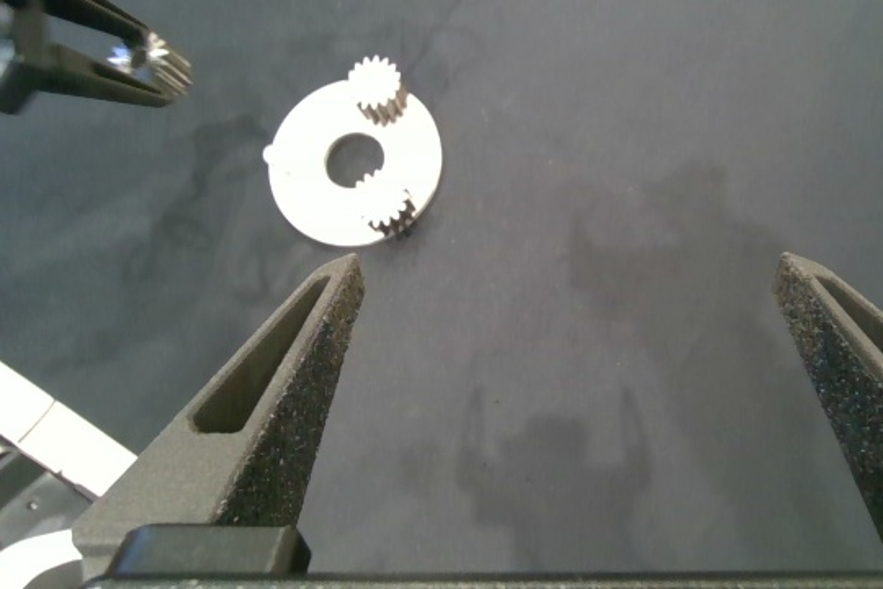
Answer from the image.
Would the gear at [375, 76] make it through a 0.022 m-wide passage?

no

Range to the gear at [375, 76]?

Close to 0.397 m.

